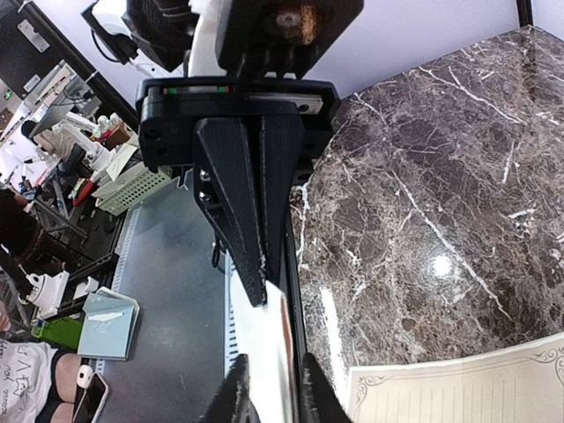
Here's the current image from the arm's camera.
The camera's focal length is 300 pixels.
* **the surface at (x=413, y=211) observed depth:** 38.4 cm
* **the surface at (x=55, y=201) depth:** 297.5 cm
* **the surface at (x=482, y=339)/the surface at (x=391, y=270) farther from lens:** the surface at (x=391, y=270)
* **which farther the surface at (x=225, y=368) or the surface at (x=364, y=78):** the surface at (x=364, y=78)
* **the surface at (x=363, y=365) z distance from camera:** 30.3 cm
